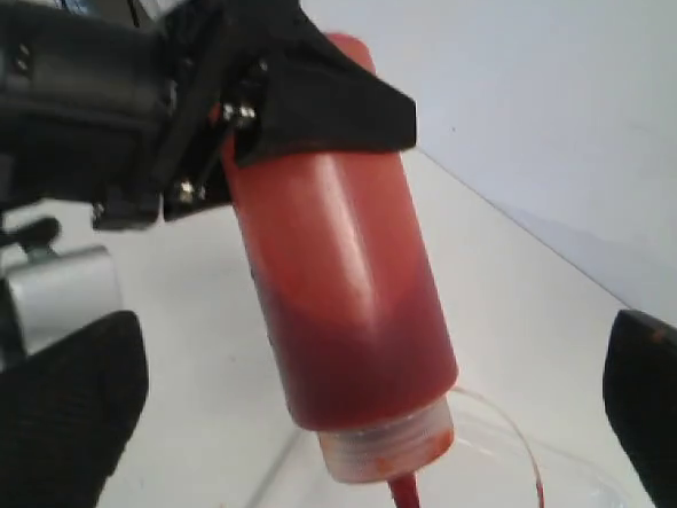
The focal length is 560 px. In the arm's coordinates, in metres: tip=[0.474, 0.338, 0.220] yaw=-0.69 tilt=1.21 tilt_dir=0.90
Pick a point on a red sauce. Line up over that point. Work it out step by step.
Red sauce: at (361, 373)
Where the gripper would land: (373, 484)
Gap right in the picture ≈ -0.003 m
Gap up in the picture ≈ 0.021 m
Picture right, in the arm's axes = (cos(yaw), sin(yaw)) = (cos(-0.69), sin(-0.69)) = (0.771, -0.637)
Picture up, in the arm's axes = (-sin(yaw), cos(yaw)) = (0.637, 0.771)
Move = gap right × picture right + gap up × picture up = -0.003 × (0.771, -0.637) + 0.021 × (0.637, 0.771) = (0.011, 0.018) m
Goal = tip + move = (0.474, 0.338) + (0.011, 0.018) = (0.485, 0.356) m
Distance to move = √(0.011² + 0.018²) = 0.021 m
Lined up before moving (within 0.02 m)? 0.021 ≥ 0.02, so no
